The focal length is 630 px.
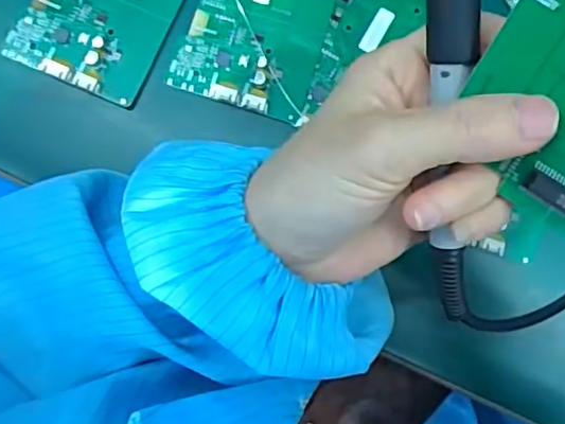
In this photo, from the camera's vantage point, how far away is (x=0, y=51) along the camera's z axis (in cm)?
37.7

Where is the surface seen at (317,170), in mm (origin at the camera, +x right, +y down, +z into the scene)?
(11, -13, 197)

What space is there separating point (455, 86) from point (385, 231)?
59 mm

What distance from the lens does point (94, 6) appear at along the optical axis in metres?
0.37

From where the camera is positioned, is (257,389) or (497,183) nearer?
(497,183)

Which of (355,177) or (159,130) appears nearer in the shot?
(355,177)

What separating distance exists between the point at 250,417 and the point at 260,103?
18.4 cm

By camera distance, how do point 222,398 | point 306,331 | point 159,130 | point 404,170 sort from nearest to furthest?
point 404,170, point 306,331, point 222,398, point 159,130

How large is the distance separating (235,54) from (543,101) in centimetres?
22.9

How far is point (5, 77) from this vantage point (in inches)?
14.91

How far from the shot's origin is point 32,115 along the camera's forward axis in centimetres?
37.2

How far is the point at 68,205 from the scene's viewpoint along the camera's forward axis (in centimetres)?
26.3

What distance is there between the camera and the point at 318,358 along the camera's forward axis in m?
0.21

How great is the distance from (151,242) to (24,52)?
0.21 m

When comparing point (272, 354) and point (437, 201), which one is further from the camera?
point (272, 354)

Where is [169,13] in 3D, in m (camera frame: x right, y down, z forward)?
(-0.066, -0.118, 0.373)

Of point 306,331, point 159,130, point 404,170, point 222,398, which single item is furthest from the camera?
point 159,130

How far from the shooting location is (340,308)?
226mm

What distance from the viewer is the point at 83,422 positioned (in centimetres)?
22.3

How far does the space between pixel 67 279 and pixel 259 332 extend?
0.09 m

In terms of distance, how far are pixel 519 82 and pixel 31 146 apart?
286mm

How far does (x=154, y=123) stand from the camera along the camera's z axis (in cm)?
37.5

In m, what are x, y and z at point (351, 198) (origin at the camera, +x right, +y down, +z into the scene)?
(0.022, -0.004, 0.192)
